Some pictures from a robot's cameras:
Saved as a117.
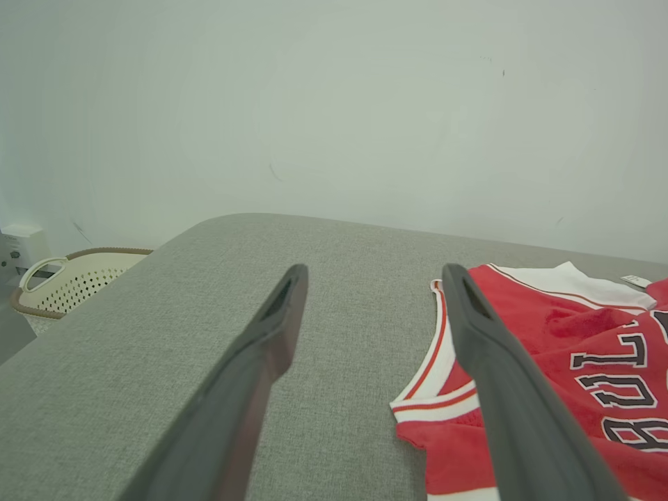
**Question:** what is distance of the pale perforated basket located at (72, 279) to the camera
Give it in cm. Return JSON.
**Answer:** {"result_cm": 73}

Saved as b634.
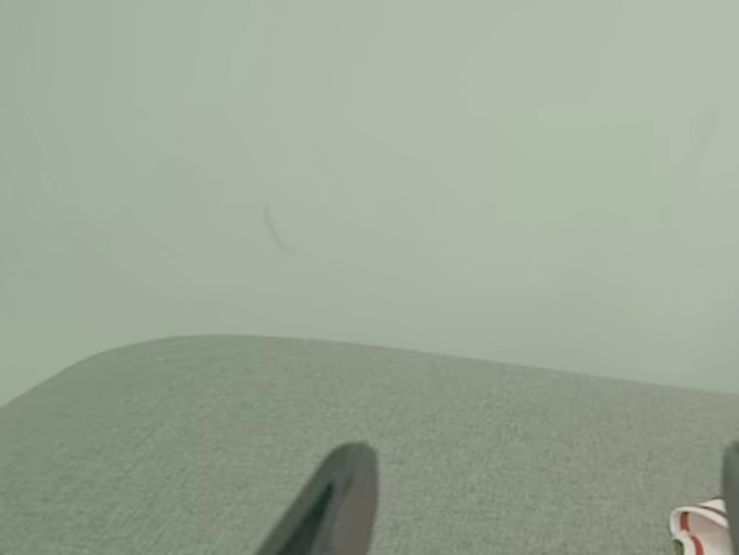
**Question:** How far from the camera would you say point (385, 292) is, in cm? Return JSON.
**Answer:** {"result_cm": 66}

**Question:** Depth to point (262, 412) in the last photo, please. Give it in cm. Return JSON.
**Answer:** {"result_cm": 42}

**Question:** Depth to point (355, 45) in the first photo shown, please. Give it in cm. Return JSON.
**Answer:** {"result_cm": 53}

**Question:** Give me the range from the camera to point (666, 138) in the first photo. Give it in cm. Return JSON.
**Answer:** {"result_cm": 50}

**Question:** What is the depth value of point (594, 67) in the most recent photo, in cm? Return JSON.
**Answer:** {"result_cm": 59}

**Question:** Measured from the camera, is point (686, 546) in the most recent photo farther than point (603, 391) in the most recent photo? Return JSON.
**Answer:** {"result": false}

